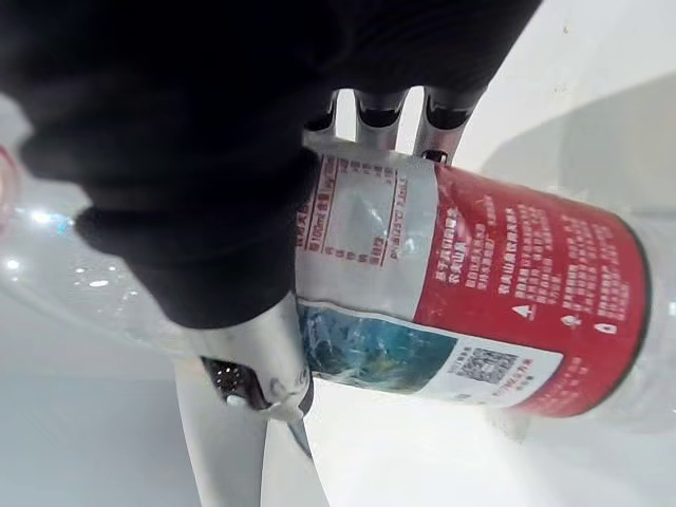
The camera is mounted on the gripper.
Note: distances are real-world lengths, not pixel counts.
Question: From the spot at (627, 271), how far is the spot at (411, 201)? No need to be exact.
Answer: I get 0.06 meters.

Question: how far is the spot at (575, 373) from the spot at (297, 359) in real life
No need to be exact.
Answer: About 0.08 meters, straight-line.

Question: Tell me the distance from the viewpoint to the spot at (627, 271). No need to be exact.
Answer: Close to 0.08 meters.

Question: What is the Euclidean distance between the spot at (145, 326) and the spot at (592, 206)? No need to be exact.
Answer: Roughly 0.15 meters in a straight line.

Question: How much distance separates the camera from the spot at (575, 373)? No need to be exact.
Answer: Depth: 0.09 meters.

